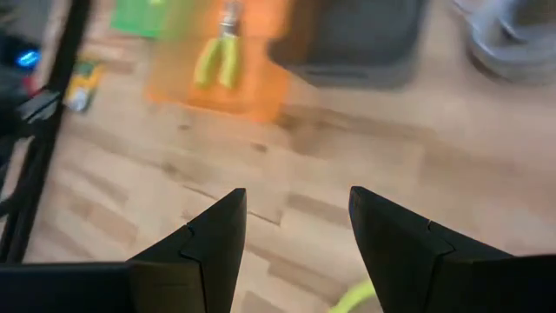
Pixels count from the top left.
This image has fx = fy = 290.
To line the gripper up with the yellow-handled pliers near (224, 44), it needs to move 8.4 centimetres to the left.
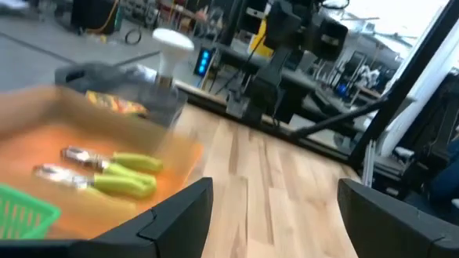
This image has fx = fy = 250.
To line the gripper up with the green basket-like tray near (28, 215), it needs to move 20.7 centimetres to the left.
